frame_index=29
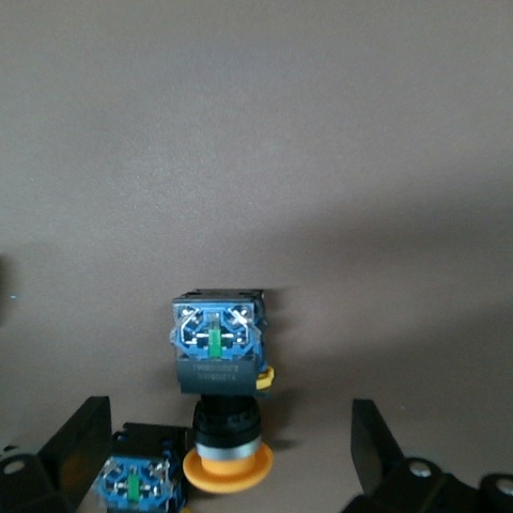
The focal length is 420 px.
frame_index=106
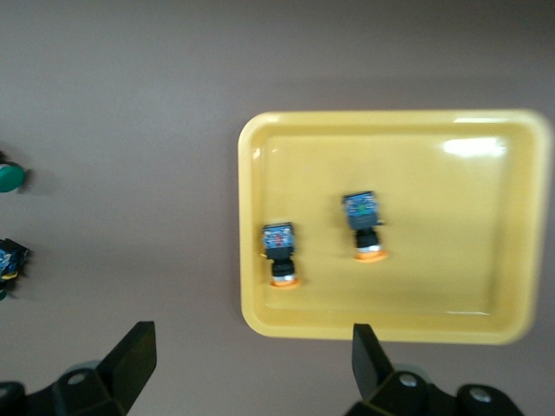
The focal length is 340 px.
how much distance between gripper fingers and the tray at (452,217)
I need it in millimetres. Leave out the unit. 321
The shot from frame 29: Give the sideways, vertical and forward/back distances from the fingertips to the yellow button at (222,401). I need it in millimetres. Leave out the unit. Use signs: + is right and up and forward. (-5, +2, +2)
